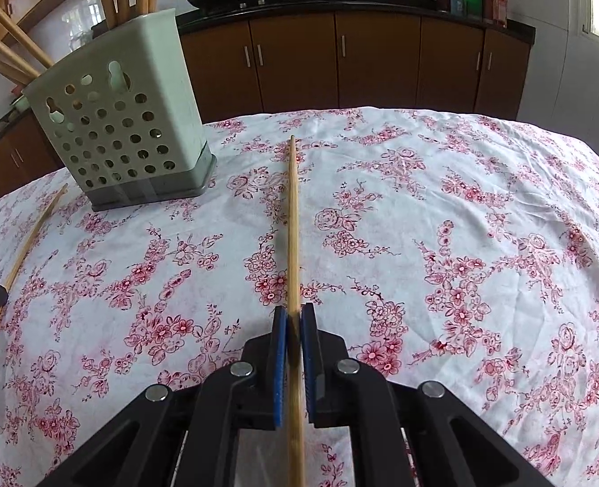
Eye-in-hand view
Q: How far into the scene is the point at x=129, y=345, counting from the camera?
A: Roughly 12.4 cm from the viewpoint.
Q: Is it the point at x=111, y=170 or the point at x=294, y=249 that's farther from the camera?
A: The point at x=111, y=170, I'd say.
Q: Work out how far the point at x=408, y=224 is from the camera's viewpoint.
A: Roughly 16.7 cm from the viewpoint.
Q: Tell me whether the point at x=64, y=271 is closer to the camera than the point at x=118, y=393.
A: No.
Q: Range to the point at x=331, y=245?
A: I'd say 16.0 cm.
